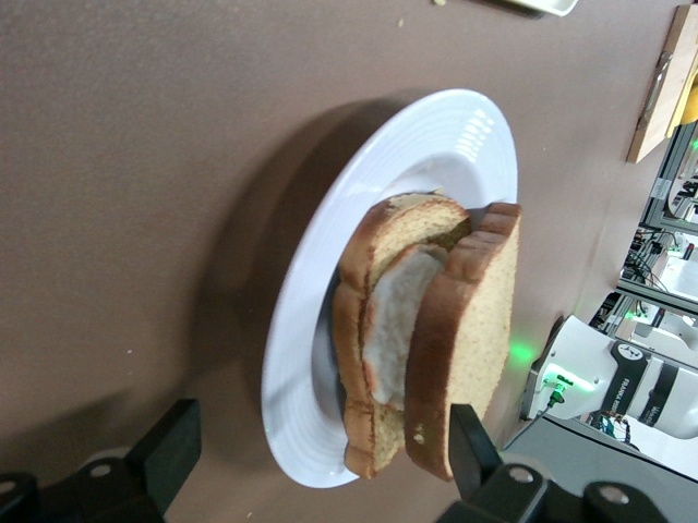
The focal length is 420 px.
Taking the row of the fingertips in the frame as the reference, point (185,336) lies above it.
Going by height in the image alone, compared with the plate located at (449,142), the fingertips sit lower.
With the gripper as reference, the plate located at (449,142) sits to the right.
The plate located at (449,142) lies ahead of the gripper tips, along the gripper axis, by 5 cm.
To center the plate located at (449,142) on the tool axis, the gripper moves 6 cm to the right and 12 cm up.
